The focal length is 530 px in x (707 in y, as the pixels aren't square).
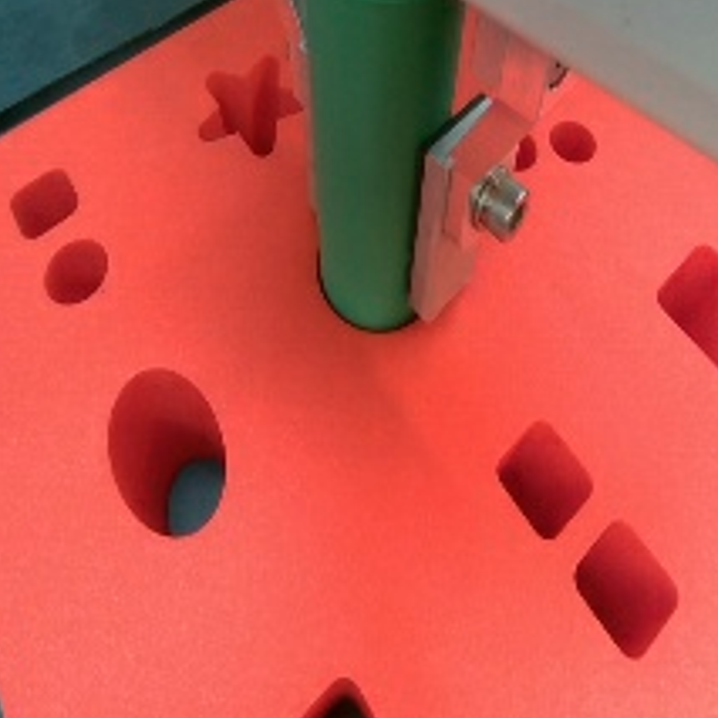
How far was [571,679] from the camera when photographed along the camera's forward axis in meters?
0.11

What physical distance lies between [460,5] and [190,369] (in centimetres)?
9.2

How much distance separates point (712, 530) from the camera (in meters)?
0.12

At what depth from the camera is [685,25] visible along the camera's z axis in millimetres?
62

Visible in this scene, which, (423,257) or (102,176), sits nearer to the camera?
(423,257)

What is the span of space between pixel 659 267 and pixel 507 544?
0.08m

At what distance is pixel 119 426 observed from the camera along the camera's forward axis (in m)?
0.14

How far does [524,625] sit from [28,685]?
0.350ft

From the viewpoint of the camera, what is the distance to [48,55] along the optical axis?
0.817ft

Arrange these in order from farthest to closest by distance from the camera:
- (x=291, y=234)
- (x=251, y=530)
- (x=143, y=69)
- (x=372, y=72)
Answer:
(x=143, y=69) → (x=291, y=234) → (x=251, y=530) → (x=372, y=72)

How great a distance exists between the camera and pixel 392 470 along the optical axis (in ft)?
0.42

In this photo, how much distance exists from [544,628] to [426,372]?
0.05 metres

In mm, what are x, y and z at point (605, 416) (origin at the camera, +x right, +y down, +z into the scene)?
(63, 11, 135)

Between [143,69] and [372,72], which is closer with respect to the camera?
[372,72]

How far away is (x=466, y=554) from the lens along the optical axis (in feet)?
0.40

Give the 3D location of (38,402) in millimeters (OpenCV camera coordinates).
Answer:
(-83, 9, 135)

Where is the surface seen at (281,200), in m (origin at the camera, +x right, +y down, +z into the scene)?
(-0.024, -0.037, 0.161)

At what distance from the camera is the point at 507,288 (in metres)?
0.15

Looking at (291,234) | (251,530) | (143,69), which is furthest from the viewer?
(143,69)

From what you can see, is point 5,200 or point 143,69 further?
point 143,69

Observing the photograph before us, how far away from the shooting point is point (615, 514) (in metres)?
0.13

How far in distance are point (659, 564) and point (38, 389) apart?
0.16m

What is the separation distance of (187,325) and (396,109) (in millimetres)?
74
